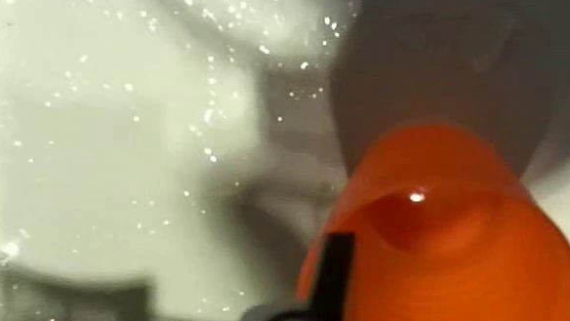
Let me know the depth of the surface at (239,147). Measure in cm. 26.7 cm from the camera.
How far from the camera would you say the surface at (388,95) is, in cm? Maybe 25.2 cm.
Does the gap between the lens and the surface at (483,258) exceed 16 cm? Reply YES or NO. YES
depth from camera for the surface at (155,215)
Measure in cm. Maybe 28.0 cm.
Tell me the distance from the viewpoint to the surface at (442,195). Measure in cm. The surface at (442,195) sits about 25.2 cm away.
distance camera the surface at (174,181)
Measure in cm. 27.5 cm or so.
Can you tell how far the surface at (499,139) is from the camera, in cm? I'd estimate 25.2 cm.
